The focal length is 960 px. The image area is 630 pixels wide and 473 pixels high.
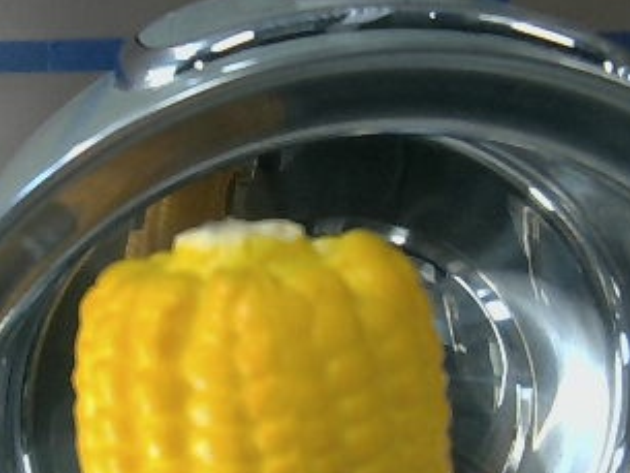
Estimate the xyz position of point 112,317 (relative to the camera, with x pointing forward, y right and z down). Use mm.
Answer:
(114, -25, 10)

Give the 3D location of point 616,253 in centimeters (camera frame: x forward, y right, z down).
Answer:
(27.7, 8.3, 0.5)

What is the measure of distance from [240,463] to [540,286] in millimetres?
212

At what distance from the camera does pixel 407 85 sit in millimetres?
205

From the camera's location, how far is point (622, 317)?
11.44 inches

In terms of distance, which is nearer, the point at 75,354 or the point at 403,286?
the point at 403,286

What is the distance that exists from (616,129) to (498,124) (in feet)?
0.080

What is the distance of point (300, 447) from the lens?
0.365 ft

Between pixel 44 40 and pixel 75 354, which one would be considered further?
pixel 44 40

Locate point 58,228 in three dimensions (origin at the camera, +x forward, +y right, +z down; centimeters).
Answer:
(19.5, -5.3, -0.2)

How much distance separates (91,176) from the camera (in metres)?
0.193

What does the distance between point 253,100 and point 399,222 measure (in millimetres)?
121

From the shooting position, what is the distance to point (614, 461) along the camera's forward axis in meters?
0.304

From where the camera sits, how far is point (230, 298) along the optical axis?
113mm

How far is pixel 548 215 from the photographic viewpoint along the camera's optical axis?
29.0 cm

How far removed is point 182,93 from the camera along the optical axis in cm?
19.4

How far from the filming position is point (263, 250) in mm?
122

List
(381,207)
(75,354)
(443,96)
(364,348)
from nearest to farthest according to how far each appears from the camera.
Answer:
(364,348), (443,96), (75,354), (381,207)

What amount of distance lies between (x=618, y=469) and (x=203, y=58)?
187mm

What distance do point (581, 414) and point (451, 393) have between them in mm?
42

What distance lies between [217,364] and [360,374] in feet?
0.059

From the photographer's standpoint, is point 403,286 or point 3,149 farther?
point 3,149

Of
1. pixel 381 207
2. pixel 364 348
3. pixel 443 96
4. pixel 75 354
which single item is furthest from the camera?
pixel 381 207
